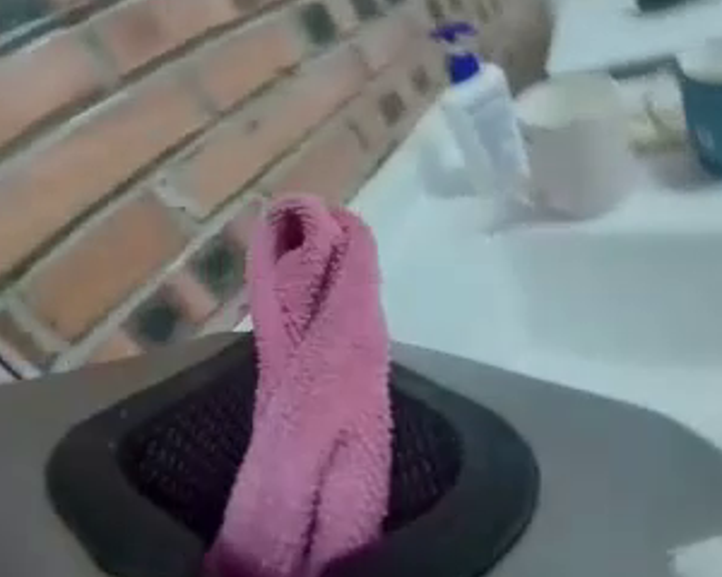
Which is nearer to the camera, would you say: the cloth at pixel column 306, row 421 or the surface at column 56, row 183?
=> The cloth at pixel column 306, row 421.
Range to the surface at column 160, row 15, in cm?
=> 18.4 cm.
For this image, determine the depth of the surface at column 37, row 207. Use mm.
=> 170 mm.
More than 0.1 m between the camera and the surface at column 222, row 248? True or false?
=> True.
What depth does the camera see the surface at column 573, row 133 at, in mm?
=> 225 mm.
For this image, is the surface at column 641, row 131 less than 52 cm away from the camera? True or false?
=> True.
